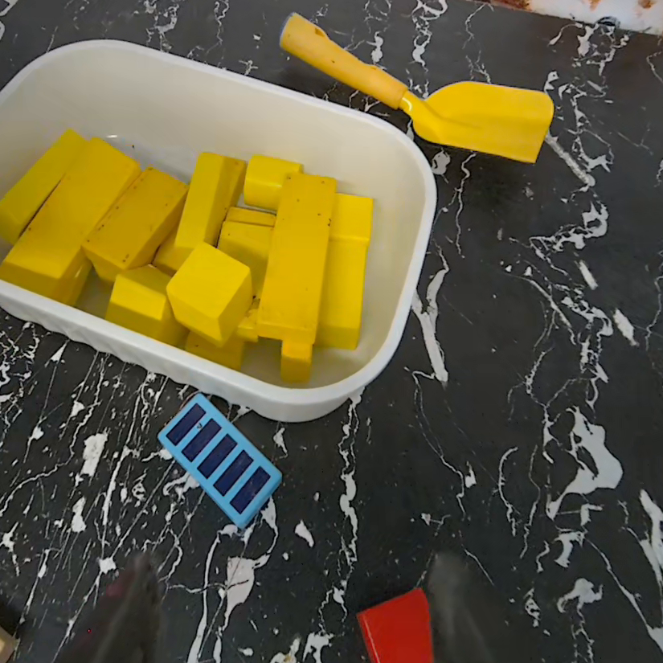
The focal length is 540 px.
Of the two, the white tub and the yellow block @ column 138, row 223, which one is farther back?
The white tub
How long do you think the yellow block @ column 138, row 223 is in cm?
6.3 centimeters
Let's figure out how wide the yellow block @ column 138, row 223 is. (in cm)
3.2 centimeters
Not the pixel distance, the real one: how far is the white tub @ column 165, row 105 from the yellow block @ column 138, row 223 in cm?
9.3 centimeters
